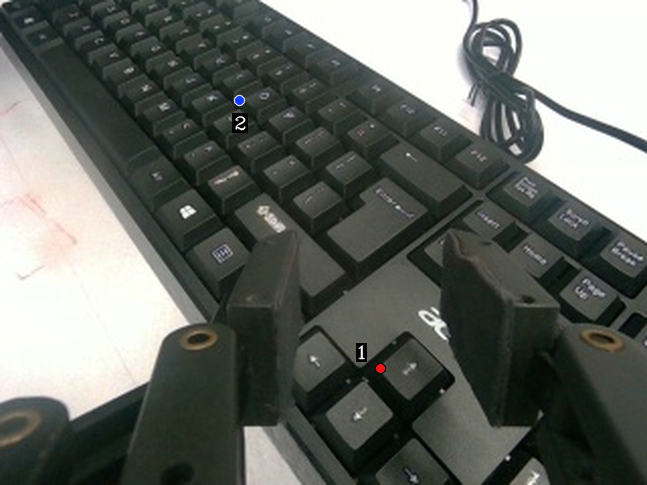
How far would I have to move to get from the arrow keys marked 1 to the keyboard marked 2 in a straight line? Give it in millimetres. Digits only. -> 136
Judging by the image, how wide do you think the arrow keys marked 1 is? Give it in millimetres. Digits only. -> 16
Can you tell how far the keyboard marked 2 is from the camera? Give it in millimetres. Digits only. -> 197
